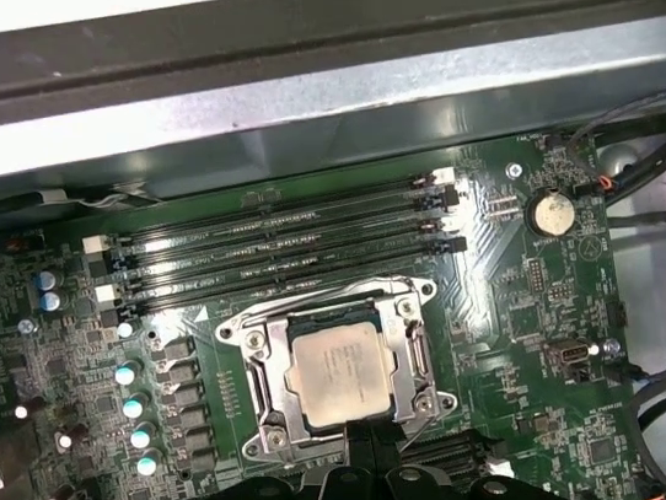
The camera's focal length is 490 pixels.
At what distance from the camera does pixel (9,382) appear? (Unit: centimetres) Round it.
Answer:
21
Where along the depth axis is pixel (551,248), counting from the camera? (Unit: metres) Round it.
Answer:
0.23
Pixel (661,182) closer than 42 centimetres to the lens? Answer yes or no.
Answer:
yes
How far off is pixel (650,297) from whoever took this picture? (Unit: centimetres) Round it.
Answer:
26
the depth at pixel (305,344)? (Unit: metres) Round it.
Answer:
0.22
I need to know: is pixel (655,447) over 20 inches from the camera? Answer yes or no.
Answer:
no
